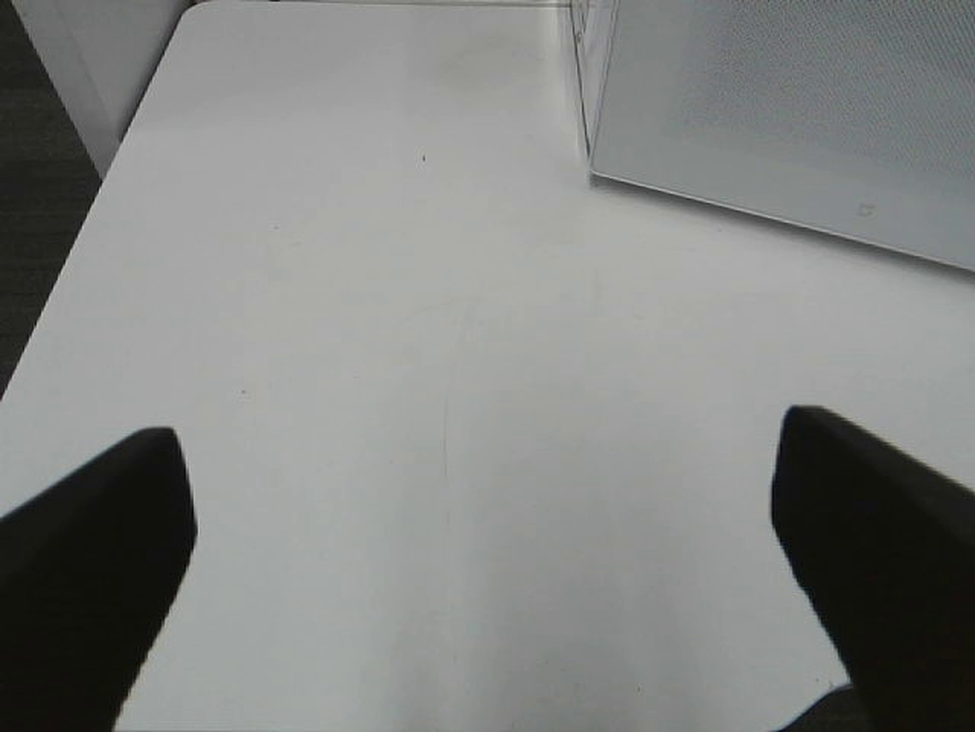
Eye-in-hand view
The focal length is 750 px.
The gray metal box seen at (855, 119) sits forty-six centimetres from the camera.
